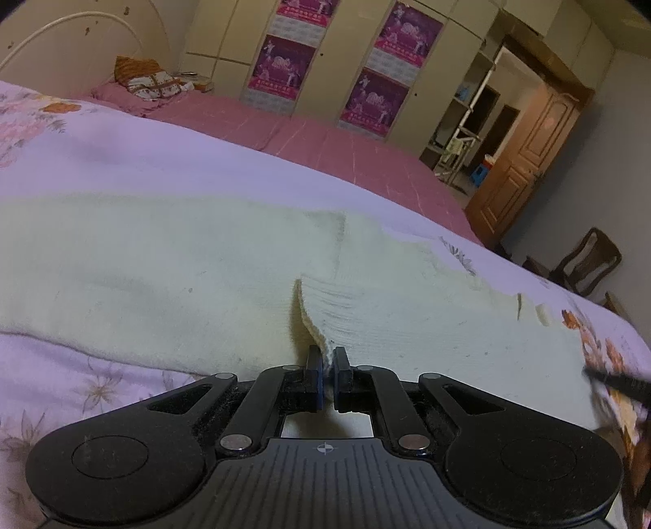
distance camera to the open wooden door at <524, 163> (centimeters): 236
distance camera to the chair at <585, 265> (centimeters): 169
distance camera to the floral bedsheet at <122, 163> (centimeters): 19
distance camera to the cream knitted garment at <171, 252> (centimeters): 14
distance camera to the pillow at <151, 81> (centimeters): 111
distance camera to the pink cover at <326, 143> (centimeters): 131
